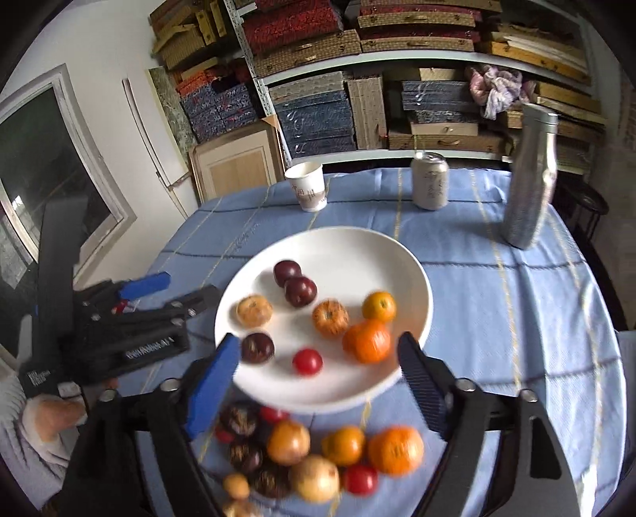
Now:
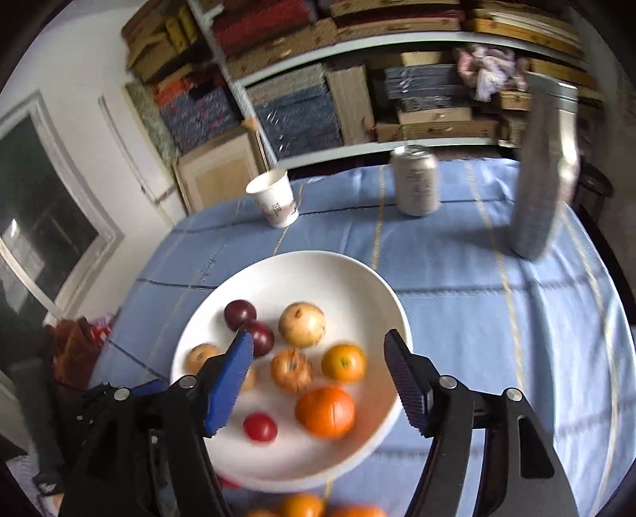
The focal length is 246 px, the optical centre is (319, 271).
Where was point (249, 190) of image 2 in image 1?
[288, 175]
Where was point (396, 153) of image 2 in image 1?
[416, 157]
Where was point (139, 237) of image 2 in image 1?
[151, 220]
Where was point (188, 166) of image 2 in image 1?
[204, 155]
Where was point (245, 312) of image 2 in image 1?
[292, 270]
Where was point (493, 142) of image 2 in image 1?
[497, 157]
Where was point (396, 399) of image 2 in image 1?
[423, 329]
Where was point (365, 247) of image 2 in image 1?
[387, 230]
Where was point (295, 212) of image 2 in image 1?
[325, 199]
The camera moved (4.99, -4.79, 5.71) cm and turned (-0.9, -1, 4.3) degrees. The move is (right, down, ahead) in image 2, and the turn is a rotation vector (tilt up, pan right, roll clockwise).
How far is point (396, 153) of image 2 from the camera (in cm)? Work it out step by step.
In image 1: (416, 157)
Lens distortion: too large to triangulate
Depth ≈ 29.0 cm
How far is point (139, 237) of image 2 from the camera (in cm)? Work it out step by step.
In image 1: (151, 220)
Lens distortion: too large to triangulate
Depth ≈ 113.4 cm
